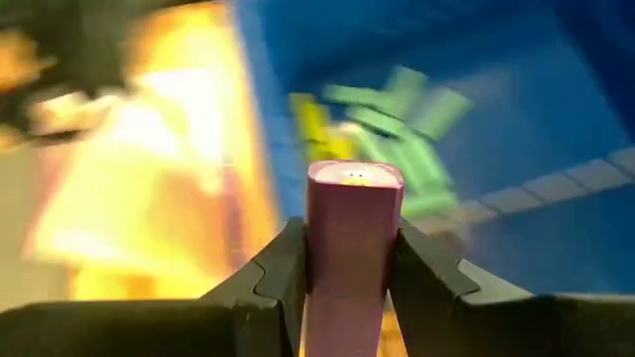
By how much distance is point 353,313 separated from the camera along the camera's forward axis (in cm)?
9.4

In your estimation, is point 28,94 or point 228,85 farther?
point 228,85

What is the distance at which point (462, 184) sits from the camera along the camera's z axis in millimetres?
409

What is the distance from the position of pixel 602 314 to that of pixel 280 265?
5.3 cm

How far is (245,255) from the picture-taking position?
423mm

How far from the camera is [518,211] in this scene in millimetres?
391

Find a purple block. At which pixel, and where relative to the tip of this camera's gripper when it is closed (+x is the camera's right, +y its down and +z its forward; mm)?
(349, 248), offset (-2, 0, -22)

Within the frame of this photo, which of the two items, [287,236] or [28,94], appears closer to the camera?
[287,236]

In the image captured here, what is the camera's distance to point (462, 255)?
1.281 feet

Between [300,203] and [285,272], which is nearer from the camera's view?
[285,272]

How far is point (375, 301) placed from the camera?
0.304 feet

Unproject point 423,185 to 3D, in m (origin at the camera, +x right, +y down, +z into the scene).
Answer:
(0.138, 0.007, 0.414)

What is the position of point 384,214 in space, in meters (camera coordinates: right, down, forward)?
(0.018, 0.009, 0.084)

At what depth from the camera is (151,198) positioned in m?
0.41

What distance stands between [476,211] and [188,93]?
1.435ft

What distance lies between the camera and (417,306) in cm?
7.5

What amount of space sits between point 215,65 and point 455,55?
0.36 meters

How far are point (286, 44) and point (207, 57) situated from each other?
17.4 cm
